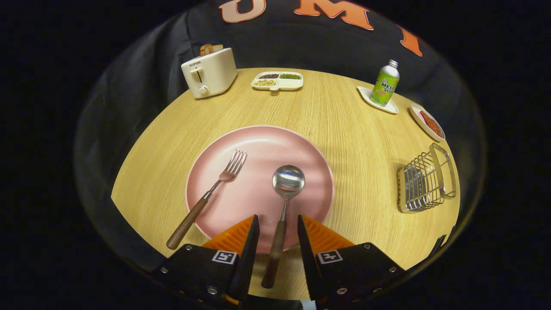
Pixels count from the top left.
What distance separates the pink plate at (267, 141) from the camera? Looks like 0.240 m.
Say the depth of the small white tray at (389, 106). I'd say 0.328 m.
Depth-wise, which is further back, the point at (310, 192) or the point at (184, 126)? It would be the point at (184, 126).
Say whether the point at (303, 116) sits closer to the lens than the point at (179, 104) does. Yes
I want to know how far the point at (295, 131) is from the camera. It's about 0.274 m away.
